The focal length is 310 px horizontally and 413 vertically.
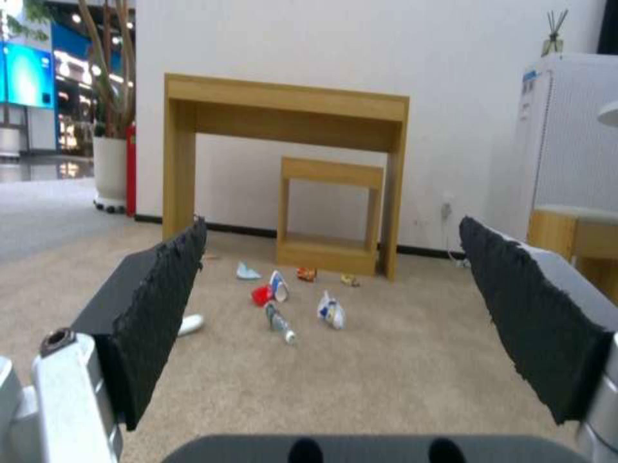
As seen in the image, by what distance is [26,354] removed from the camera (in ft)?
2.79

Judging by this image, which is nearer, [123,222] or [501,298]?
[501,298]

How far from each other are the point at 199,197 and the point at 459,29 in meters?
2.04

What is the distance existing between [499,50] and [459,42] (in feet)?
0.90

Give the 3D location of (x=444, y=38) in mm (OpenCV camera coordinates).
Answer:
(926, -998, 2104)

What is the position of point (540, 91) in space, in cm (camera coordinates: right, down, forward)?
(125.1, -57.6, 165.9)

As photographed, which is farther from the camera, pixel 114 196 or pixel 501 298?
pixel 114 196

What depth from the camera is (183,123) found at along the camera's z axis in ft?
6.11

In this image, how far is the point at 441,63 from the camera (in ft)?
6.97

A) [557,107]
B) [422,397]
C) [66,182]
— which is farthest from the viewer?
[66,182]

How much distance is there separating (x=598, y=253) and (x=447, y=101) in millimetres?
1135

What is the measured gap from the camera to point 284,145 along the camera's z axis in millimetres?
2268

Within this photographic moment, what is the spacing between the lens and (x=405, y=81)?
2.15m

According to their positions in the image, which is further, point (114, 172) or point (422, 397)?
point (114, 172)

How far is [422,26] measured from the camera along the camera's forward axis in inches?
82.76

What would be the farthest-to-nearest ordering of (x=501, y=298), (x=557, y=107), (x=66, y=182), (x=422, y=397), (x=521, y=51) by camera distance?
(x=66, y=182)
(x=521, y=51)
(x=557, y=107)
(x=422, y=397)
(x=501, y=298)

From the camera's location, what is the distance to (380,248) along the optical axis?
6.251ft

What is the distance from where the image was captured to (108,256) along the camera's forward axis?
1.63 m

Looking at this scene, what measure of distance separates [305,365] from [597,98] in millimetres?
1780

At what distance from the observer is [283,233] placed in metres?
1.86

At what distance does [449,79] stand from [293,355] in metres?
1.89

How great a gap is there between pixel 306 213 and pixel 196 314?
125.9cm

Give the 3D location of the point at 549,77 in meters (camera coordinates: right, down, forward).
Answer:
(1.246, -0.608, 1.590)
